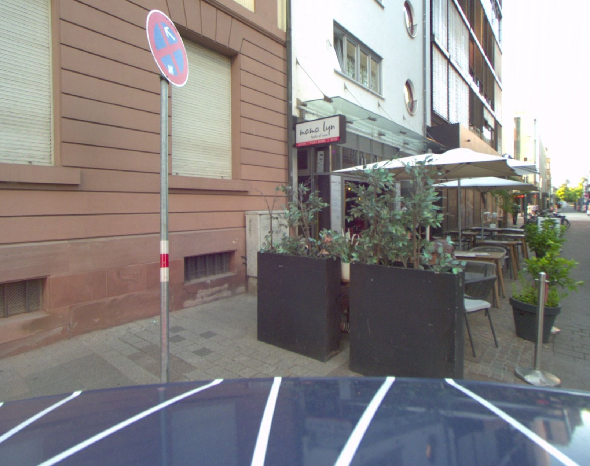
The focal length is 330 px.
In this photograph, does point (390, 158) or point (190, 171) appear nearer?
point (190, 171)

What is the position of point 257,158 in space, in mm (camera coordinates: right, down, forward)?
(-694, -1344, 5865)

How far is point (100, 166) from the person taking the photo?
12.4 ft

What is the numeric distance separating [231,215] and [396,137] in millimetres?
7608

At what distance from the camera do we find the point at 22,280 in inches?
128

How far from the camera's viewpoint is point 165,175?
14.6 ft

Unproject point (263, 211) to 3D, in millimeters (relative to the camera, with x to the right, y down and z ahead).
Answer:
(-607, -398, 6074)

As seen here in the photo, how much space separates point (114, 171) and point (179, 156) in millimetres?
1141

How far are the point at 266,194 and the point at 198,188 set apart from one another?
149 cm

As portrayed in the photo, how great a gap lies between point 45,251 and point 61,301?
1.84 ft

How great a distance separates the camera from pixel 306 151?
251 inches

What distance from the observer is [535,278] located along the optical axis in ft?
13.0

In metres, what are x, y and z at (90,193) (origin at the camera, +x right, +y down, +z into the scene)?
(-2.38, -0.46, 3.72)

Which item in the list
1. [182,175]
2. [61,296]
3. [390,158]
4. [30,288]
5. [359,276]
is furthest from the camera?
[390,158]

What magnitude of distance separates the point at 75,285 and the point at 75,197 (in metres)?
0.98

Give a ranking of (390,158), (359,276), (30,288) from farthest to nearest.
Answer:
(390,158)
(30,288)
(359,276)

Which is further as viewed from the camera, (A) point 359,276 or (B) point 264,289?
(B) point 264,289

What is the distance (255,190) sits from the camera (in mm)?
5870

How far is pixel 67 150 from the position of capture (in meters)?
3.48

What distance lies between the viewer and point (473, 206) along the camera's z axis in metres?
20.4

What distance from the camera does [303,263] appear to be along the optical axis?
384cm

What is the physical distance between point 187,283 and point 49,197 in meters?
2.19

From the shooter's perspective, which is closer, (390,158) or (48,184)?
(48,184)
